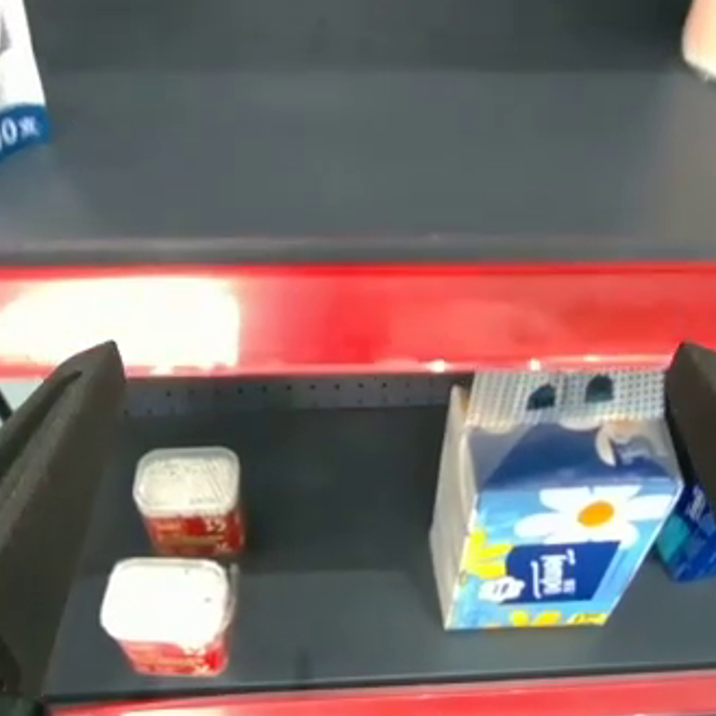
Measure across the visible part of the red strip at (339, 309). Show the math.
Actual size ≈ 3.8 cm
Edges: (339, 266), (339, 373)
Size in the image = 373 − 266 = 107 px
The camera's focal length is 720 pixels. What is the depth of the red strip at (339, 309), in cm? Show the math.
Depth = focal length × actual size / size in the image = 720 × 3.8 / 107 = 25.6 cm
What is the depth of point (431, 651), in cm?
58.6
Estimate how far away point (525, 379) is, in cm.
44.7
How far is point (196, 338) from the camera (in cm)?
25.7
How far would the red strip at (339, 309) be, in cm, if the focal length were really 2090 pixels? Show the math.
Depth = focal length × actual size / size in the image = 2090 × 3.8 / 107 = 74.2 cm
